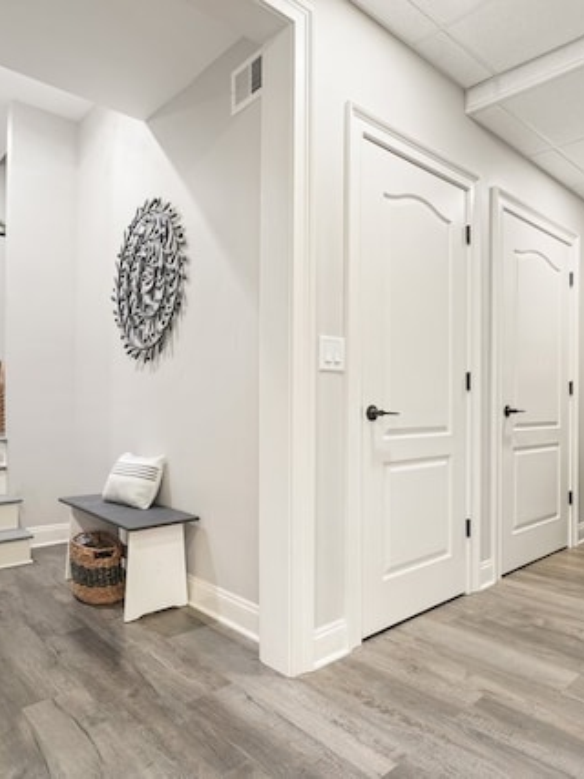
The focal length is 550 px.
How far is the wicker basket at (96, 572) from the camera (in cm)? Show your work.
Endpoints: (96, 529), (96, 606)
Real size ≈ 36.0 cm
Apparent size = 606 - 529 = 77 px
Depth = focal length × real size / apparent size = 550 × 36.0 / 77 = 257.1 cm
